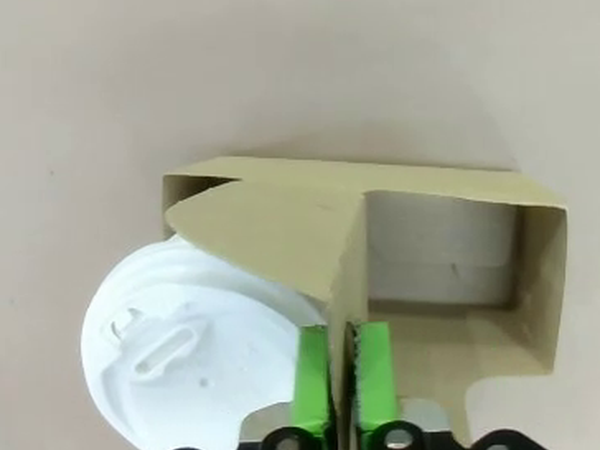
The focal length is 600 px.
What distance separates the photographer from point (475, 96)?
322mm

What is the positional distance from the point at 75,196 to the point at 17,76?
8.8 cm

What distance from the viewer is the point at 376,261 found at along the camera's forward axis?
34.3 centimetres

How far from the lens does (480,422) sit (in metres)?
0.36

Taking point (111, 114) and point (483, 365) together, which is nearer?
point (483, 365)

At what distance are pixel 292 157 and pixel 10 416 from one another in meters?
0.29

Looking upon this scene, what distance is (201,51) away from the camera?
334 mm

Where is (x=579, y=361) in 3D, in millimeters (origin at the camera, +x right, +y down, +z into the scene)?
(177, 88, 346)

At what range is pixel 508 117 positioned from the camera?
1.057ft

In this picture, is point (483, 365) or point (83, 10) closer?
point (483, 365)

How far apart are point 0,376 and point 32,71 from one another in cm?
21.9

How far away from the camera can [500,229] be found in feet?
1.09

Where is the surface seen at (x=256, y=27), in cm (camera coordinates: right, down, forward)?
(-2.6, -11.2, 32.8)

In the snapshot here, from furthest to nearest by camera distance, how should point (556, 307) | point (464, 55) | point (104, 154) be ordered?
point (104, 154), point (464, 55), point (556, 307)

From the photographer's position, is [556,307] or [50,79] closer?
[556,307]

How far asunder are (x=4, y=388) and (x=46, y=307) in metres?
0.08

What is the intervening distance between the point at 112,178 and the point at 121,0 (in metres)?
0.11

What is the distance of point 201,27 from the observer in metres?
0.33

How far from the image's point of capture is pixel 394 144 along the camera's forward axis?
0.33m

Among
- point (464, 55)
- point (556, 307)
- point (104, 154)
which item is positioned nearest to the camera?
point (556, 307)

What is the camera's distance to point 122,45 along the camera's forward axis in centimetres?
33.8

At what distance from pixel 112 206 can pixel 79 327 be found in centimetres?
8.7

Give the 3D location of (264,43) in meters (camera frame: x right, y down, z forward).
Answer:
(-0.021, -0.103, 0.329)
